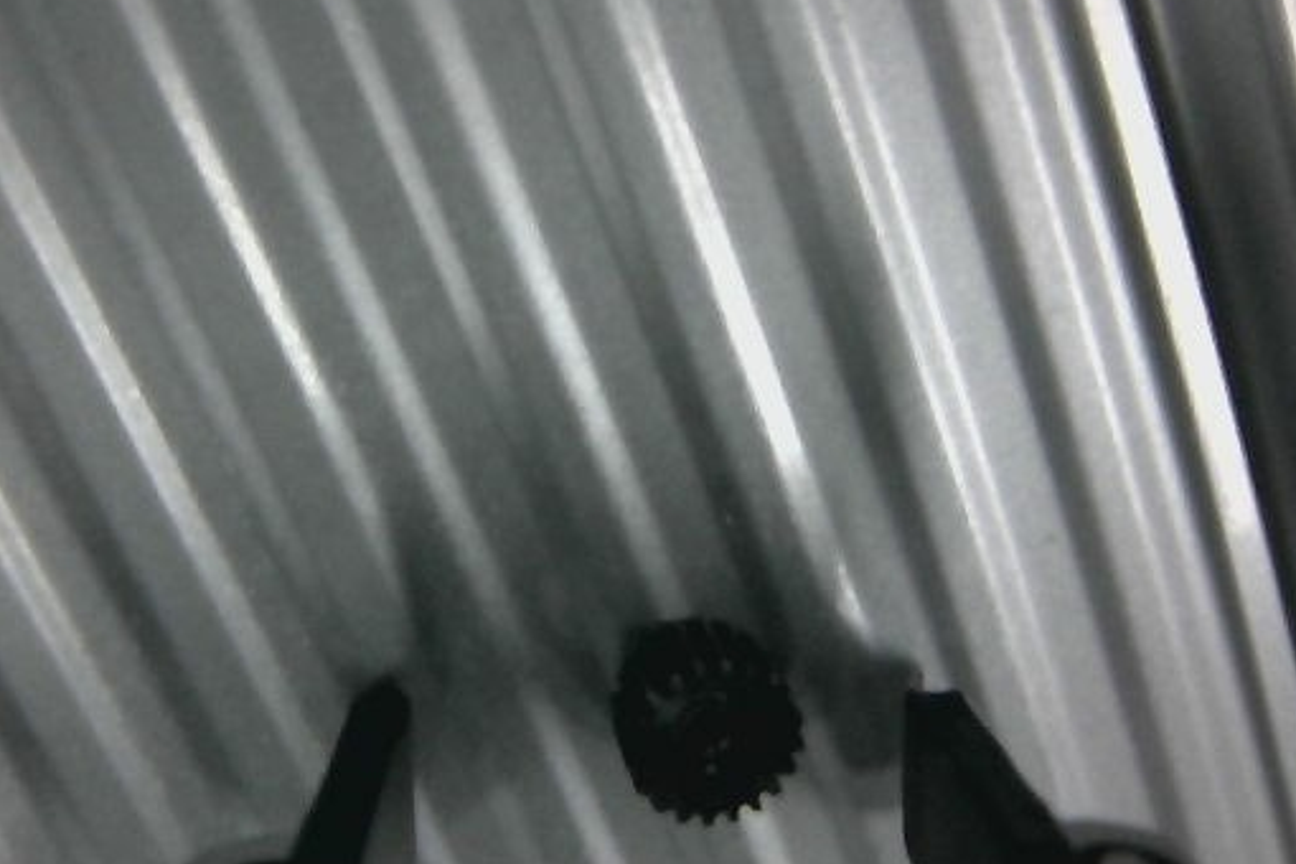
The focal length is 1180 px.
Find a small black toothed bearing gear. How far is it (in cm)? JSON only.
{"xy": [707, 720], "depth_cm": 14.4}
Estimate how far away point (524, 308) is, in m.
0.142
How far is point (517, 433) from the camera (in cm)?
14.5
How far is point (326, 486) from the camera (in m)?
0.145
